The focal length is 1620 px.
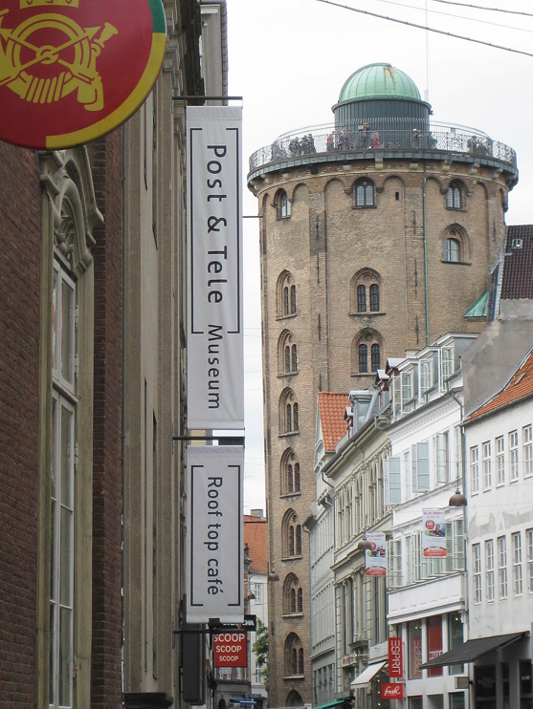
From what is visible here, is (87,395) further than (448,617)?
No

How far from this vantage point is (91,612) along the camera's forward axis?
1086cm

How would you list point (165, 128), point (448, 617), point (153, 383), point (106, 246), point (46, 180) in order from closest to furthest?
1. point (46, 180)
2. point (106, 246)
3. point (153, 383)
4. point (165, 128)
5. point (448, 617)

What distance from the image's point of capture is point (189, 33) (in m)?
25.8

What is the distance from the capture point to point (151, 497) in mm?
17506

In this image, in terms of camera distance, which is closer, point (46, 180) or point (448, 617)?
point (46, 180)

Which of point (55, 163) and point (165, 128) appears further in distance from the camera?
point (165, 128)

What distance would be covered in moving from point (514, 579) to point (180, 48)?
26.9 meters

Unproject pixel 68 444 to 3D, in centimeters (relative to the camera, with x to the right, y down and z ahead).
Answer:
(-128, 58, 1042)

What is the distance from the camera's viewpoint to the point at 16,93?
17.5ft

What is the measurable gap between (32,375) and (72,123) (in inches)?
147

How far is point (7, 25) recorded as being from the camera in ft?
18.5

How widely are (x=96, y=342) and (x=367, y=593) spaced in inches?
2170

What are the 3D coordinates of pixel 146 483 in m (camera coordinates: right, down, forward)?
(-1.22, 1.31, 16.47)

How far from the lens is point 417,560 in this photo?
5702 cm

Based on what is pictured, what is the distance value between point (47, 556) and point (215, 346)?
9.10 m

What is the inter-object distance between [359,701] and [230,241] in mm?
51229

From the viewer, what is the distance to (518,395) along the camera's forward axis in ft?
157

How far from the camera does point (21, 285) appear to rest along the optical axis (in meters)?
8.55

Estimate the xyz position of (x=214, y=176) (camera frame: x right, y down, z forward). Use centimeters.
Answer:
(-60, -207, 1867)

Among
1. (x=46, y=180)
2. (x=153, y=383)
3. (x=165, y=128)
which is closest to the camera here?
(x=46, y=180)

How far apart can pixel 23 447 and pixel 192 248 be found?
10.1 meters

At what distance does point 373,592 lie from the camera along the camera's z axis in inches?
2515
